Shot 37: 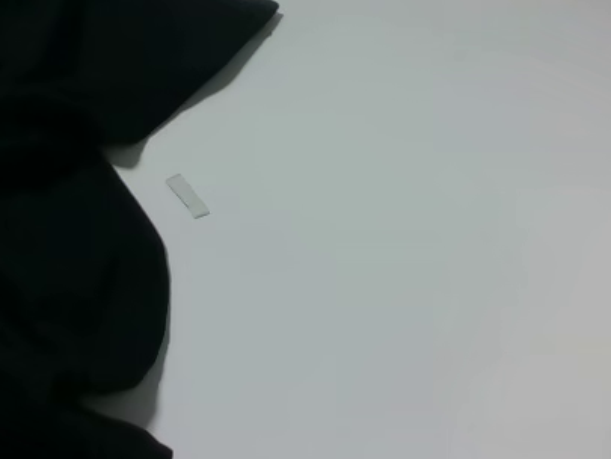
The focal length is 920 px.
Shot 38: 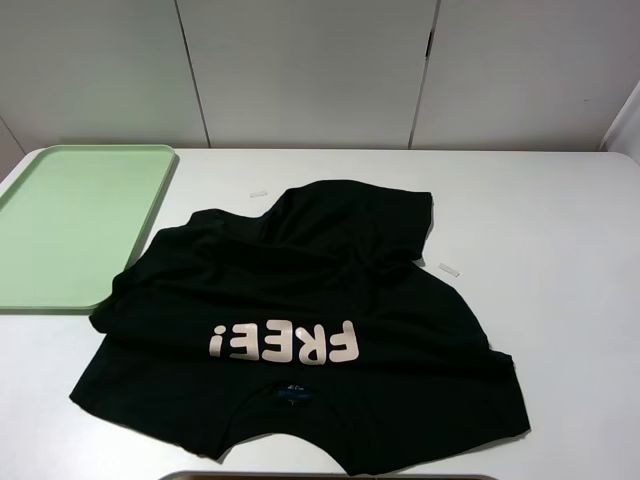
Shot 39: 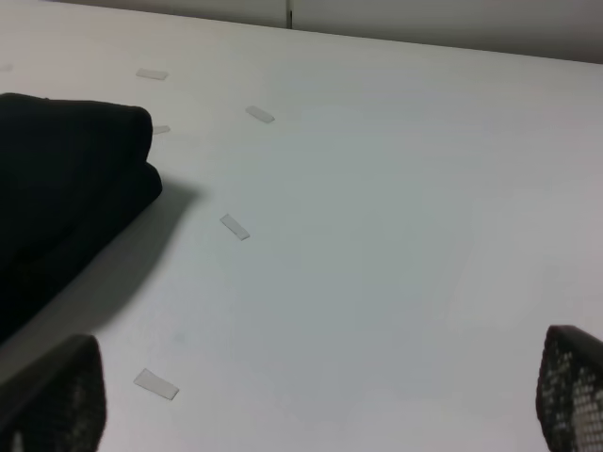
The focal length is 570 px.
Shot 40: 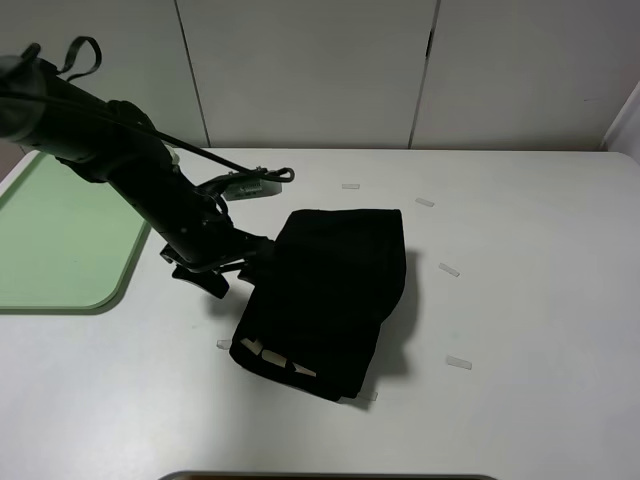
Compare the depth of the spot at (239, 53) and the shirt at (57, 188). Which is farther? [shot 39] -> the spot at (239, 53)
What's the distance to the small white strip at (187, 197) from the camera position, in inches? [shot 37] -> approx. 18.9 inches
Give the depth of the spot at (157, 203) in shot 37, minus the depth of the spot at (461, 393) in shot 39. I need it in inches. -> 3.5 inches
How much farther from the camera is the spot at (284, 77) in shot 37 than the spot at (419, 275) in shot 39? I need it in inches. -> 3.9 inches
